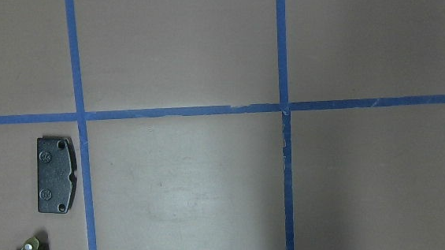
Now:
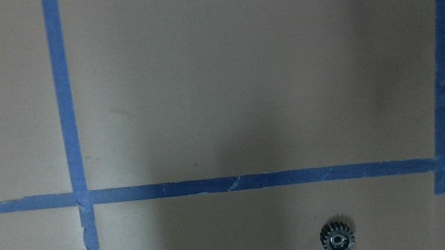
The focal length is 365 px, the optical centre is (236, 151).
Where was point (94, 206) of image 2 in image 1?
[291, 111]
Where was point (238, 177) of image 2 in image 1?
[377, 98]
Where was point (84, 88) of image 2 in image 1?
[295, 42]
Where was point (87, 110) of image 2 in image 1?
[294, 55]
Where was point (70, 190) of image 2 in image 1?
[278, 102]
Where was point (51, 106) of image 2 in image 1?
[274, 51]
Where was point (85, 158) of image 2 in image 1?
[289, 82]
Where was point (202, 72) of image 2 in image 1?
[363, 36]
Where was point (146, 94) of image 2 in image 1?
[330, 47]
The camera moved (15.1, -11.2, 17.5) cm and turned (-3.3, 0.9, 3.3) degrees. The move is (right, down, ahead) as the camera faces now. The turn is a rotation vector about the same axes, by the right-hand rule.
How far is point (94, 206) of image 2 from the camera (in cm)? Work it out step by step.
In image 1: (291, 111)
Lens distortion: small
Corrected for the turn = (291, 111) rotated by (3.3, -0.9, -3.3) degrees = (283, 87)
Shift in x = 283 - 94 = 189 px
Pixels from centre = 283 - 236 = 47 px
Depth = (focal length * move right - pixels from centre * move ahead) / shift = (365 * 15.1 - 47 * 17.5) / 189 = (5511.5 - 822.5) / 189 = 4689 / 189 = 24.8 cm
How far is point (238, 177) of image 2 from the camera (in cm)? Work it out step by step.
In image 1: (377, 98)
Lens distortion: small
Corrected for the turn = (377, 98) rotated by (3.3, -0.9, -3.3) degrees = (368, 69)
Shift in x = 368 - 238 = 130 px
Pixels from centre = 368 - 236 = 132 px
Depth = (focal length * move right - pixels from centre * move ahead) / shift = (365 * 15.1 - 132 * 17.5) / 130 = (5511.5 - 2310) / 130 = 3201.5 / 130 = 24.6 cm
